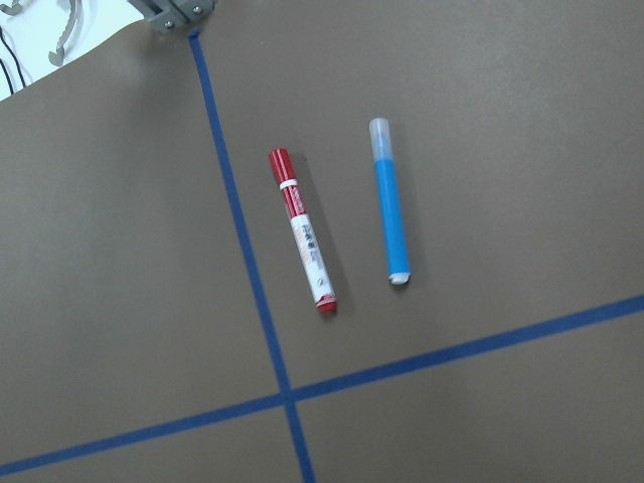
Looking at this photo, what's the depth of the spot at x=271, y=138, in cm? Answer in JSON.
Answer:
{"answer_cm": 41.3}
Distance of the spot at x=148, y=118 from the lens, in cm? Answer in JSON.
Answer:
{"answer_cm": 46.1}
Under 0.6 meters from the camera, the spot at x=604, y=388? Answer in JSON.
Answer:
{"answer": true}
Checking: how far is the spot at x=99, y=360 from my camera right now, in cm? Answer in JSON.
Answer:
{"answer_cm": 42.8}
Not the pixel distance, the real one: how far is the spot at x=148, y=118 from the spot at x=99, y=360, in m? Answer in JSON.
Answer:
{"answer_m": 0.237}
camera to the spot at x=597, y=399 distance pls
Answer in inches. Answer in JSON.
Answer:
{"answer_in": 11.9}
